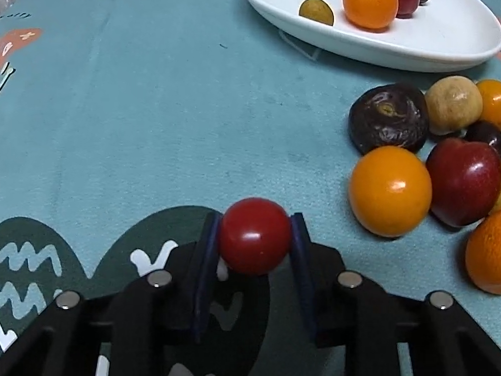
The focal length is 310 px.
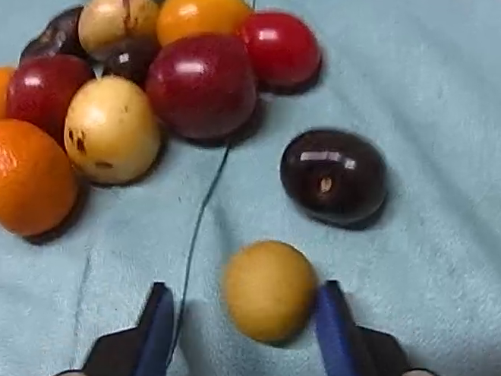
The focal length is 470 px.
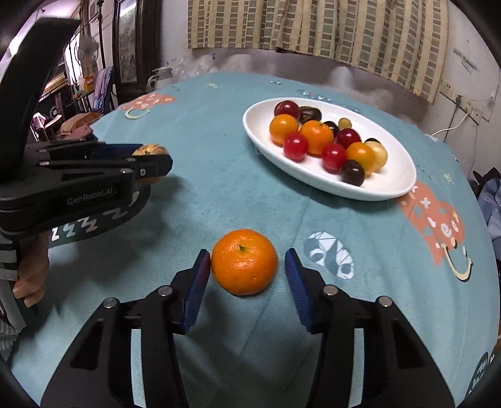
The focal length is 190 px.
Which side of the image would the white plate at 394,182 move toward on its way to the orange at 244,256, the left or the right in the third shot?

left

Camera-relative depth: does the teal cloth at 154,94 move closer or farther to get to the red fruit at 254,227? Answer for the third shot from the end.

closer

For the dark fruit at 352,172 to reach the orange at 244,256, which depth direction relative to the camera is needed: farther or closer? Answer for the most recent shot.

closer

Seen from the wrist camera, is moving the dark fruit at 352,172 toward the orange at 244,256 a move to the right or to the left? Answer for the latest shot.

left

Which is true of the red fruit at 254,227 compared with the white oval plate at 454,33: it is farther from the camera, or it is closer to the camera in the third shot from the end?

closer

